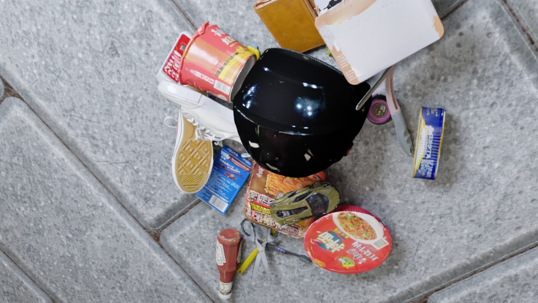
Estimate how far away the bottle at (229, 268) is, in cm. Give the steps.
Endpoints: (230, 227), (224, 299)
Physical size ≈ 18.2 cm
Size in the image = sqrt((230 - 224)^2 + (299 - 227)^2) = 72 px
Focal length ≈ 520 px
Distance = focal length * physical size / size in the image = 520 * 18.2 / 72 = 131.4 cm
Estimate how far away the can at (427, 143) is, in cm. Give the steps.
Endpoints: (433, 107), (424, 179)
Physical size ≈ 14.0 cm
Size in the image = sqrt((433 - 424)^2 + (179 - 107)^2) = 73 px
Distance = focal length * physical size / size in the image = 520 * 14.0 / 73 = 99.7 cm
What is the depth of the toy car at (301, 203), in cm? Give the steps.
Endpoints: (271, 215), (338, 192)
Physical size ≈ 15.0 cm
Size in the image = sqrt((338 - 271)^2 + (215 - 192)^2) = 71 px
Distance = focal length * physical size / size in the image = 520 * 15.0 / 71 = 109.9 cm
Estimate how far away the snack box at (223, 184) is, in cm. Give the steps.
Endpoints: (239, 154), (208, 204)
Physical size ≈ 13.8 cm
Size in the image = sqrt((239 - 208)^2 + (204 - 154)^2) = 59 px
Distance = focal length * physical size / size in the image = 520 * 13.8 / 59 = 121.6 cm
